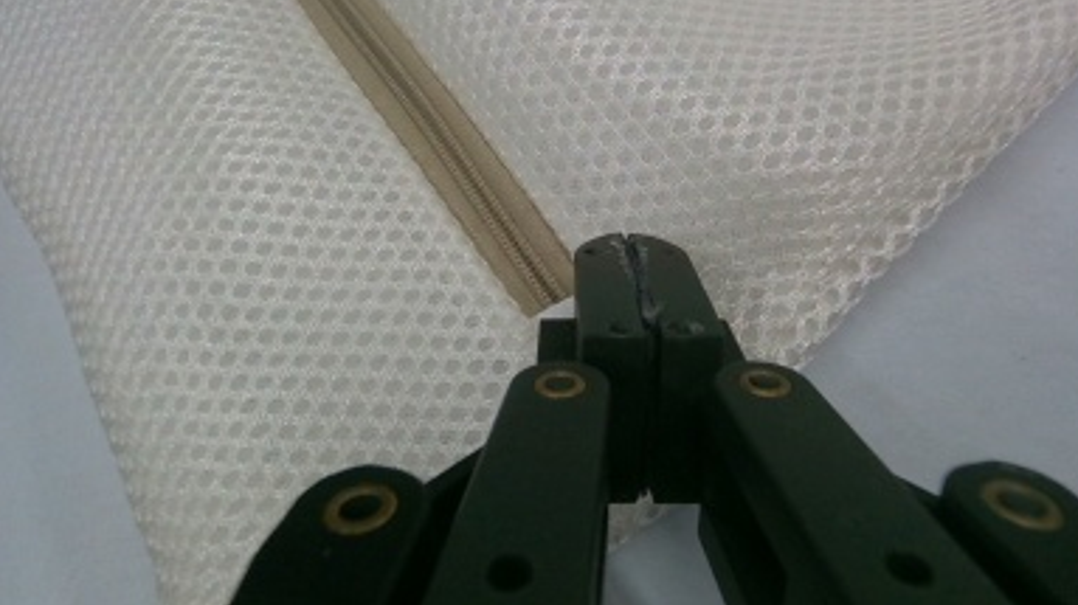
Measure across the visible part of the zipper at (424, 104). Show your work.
Actual size: about 1.3 cm
Opposite edges: (391, 129), (446, 89)
Apparent size = sqrt((446 - 391)^2 + (129 - 89)^2) = 68 px
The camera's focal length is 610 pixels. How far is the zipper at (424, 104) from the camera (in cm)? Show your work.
Distance from the camera = focal length * actual size / apparent size = 610 * 1.3 / 68 = 11.7 cm
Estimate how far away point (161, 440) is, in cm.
9.3
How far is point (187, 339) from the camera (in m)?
0.099
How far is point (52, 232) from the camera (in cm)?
11.8
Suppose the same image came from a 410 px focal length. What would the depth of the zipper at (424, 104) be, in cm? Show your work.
Distance from the camera = focal length * actual size / apparent size = 410 * 1.3 / 68 = 7.8 cm
